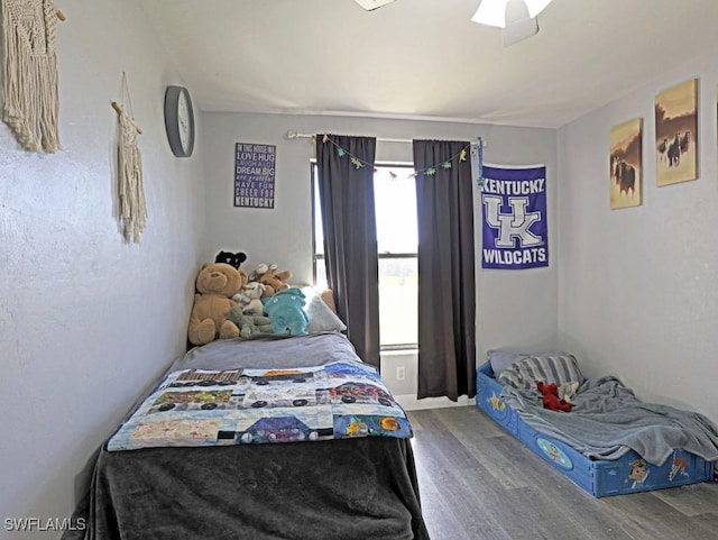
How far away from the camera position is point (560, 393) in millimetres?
3332

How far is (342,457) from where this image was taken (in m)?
1.47

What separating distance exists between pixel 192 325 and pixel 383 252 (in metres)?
1.61

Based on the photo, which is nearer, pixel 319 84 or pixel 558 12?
pixel 558 12

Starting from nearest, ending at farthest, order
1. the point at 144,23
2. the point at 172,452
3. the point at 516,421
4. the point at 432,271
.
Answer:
the point at 172,452
the point at 144,23
the point at 516,421
the point at 432,271

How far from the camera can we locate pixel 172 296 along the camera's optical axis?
7.95 feet

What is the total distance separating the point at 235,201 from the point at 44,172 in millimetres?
2382

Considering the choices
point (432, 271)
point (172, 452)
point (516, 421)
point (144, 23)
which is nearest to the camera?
point (172, 452)

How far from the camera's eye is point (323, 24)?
219 cm

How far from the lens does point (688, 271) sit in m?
2.74

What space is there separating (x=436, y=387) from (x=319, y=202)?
1.77 m

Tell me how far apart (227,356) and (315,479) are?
108 centimetres

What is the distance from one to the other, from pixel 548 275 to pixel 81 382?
11.9 ft

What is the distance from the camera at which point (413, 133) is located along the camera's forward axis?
3713mm

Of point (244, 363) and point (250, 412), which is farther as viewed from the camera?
point (244, 363)

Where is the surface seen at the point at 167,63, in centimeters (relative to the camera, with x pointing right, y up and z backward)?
(-104, 112, -248)

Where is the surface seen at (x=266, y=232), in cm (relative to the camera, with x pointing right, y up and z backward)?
(-71, 28, -352)

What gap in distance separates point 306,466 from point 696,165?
275 cm

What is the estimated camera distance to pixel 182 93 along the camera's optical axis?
243cm

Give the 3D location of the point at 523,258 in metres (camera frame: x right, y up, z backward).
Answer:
(1.41, 0.10, -3.91)

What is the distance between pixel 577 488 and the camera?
2.42 m

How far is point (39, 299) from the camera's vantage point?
1.09 metres
